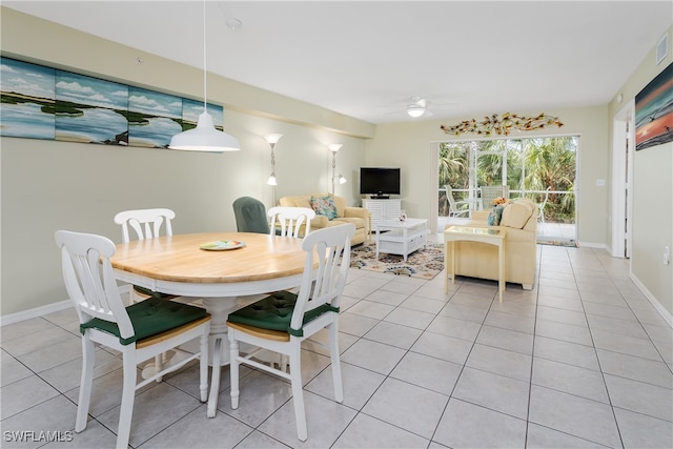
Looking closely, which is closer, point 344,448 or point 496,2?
point 344,448

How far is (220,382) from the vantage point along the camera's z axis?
7.00ft

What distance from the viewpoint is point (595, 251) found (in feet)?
19.1

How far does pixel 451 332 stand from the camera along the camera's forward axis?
278 cm

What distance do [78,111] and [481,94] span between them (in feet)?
16.2

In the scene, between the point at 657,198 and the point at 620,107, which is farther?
the point at 620,107

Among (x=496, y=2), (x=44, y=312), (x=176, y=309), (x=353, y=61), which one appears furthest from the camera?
(x=353, y=61)

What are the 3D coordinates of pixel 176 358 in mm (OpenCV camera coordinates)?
(-992, 826, 2242)

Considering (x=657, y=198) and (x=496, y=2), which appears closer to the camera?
(x=496, y=2)

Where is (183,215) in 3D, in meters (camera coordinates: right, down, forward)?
(-1.82, -0.11, 4.30)

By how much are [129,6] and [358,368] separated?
3.07m

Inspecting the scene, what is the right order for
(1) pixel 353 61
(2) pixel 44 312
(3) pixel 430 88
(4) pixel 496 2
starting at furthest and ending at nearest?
1. (3) pixel 430 88
2. (1) pixel 353 61
3. (2) pixel 44 312
4. (4) pixel 496 2

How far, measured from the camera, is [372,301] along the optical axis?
3518mm

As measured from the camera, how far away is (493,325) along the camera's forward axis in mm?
2914

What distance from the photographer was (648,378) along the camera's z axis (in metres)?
2.12

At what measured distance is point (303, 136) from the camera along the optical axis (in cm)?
630

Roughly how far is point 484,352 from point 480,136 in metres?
5.56

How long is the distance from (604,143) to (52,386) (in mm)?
7619

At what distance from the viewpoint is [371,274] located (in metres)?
4.44

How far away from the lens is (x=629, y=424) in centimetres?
173

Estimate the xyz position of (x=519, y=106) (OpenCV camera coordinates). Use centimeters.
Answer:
(312, -201, 618)

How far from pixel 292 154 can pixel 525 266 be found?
389 centimetres

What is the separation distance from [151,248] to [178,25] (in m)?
1.97
